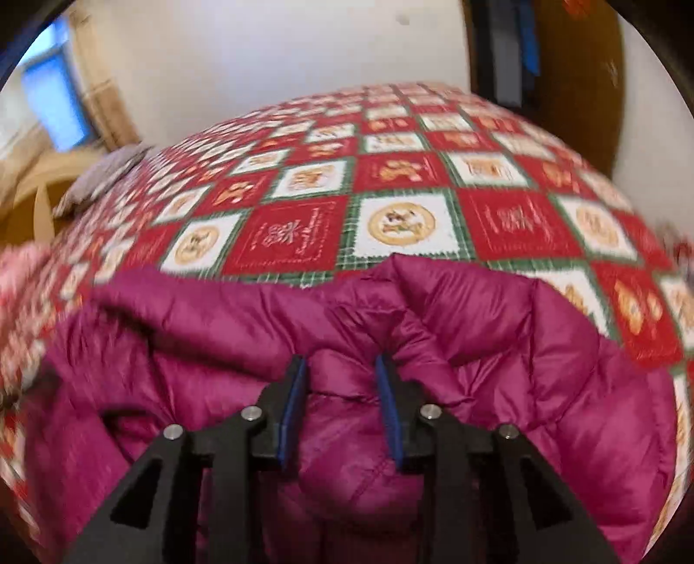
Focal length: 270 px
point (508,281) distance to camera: 11.0 cm
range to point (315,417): 9.9 cm
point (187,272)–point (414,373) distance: 19.2 cm
